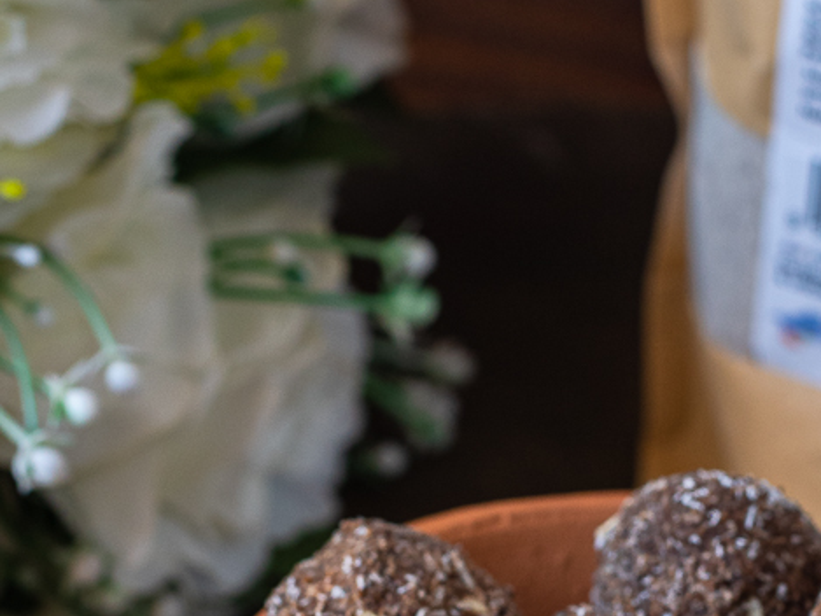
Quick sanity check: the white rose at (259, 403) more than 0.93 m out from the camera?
No.
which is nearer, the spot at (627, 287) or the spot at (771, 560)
spot at (771, 560)
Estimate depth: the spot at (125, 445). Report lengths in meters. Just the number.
0.37
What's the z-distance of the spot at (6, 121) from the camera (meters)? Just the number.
0.34
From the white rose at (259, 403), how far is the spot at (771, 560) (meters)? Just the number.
0.11
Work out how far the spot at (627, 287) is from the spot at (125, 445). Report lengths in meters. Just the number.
0.16
